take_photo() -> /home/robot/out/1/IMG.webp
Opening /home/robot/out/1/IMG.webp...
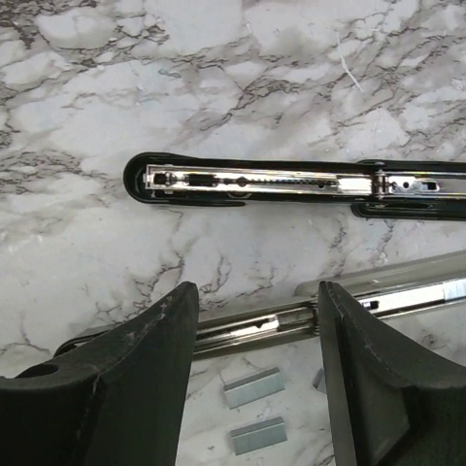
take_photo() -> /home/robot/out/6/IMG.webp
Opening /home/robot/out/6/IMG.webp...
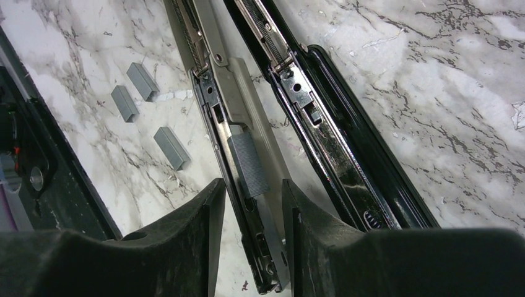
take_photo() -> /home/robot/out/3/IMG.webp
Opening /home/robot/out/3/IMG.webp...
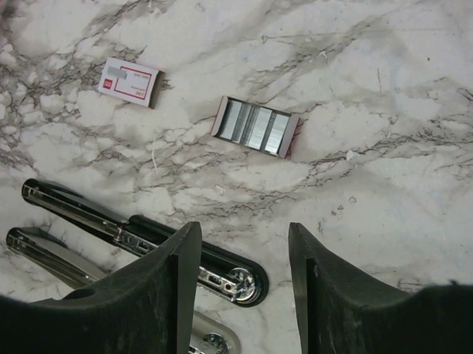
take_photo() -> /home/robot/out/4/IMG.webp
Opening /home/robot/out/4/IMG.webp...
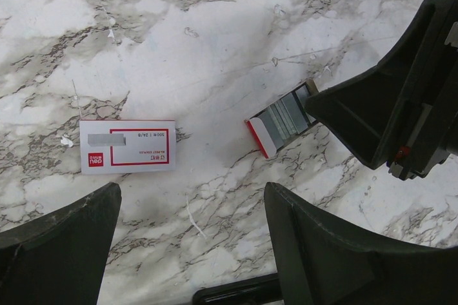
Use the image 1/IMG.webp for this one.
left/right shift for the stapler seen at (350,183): right 49 mm
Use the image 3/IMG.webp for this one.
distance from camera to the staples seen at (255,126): 298 mm
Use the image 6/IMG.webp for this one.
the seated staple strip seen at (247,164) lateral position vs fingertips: left 4 mm
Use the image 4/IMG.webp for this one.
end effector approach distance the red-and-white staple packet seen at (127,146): 55 mm
